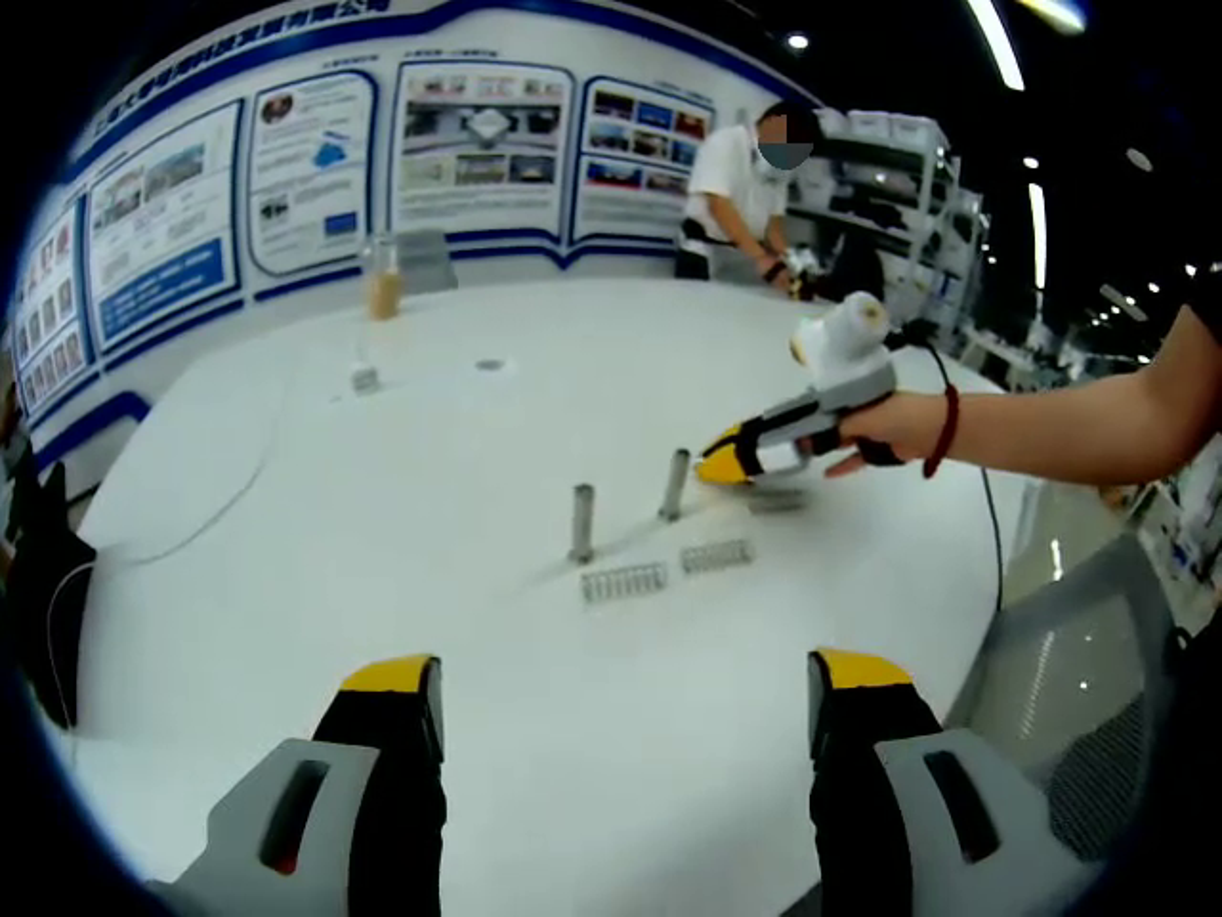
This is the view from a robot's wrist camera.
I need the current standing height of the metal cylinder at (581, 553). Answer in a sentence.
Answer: It stands 58 millimeters high.
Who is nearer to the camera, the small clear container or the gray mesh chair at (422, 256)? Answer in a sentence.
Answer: It's the small clear container.
